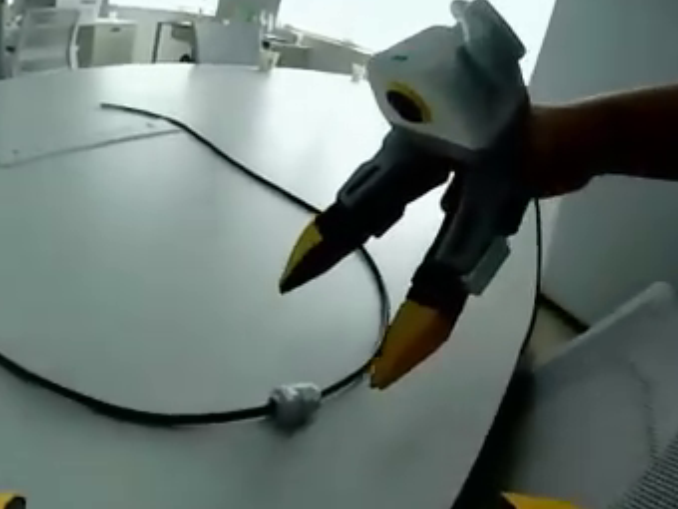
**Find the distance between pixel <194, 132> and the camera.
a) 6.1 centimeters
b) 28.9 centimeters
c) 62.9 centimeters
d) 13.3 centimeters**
c) 62.9 centimeters

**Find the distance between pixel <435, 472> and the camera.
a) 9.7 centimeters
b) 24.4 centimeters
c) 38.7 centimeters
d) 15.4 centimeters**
b) 24.4 centimeters

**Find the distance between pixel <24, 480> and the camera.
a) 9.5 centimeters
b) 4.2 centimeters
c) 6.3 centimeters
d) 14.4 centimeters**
d) 14.4 centimeters

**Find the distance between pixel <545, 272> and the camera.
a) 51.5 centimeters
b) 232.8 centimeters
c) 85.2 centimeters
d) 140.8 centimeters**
b) 232.8 centimeters

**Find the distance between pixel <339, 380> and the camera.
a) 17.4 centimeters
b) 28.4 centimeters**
b) 28.4 centimeters

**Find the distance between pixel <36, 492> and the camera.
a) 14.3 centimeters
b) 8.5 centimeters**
a) 14.3 centimeters

